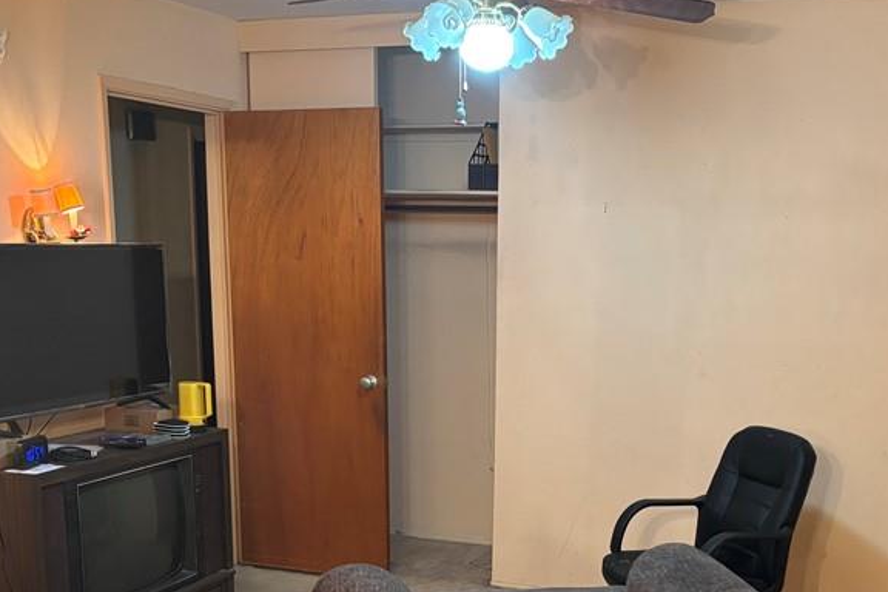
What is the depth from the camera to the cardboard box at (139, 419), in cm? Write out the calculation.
Edges: (106, 422), (174, 413)
Actual size parallel to the image plane ≈ 25.9 cm
Size in pixels = √((174 − 106)² + (422 − 413)²) = 69 px
Focal length ≈ 1190 px
Distance from the camera = focal length × actual size ÷ size in pixels = 1190 × 25.9 ÷ 69 = 446.7 cm
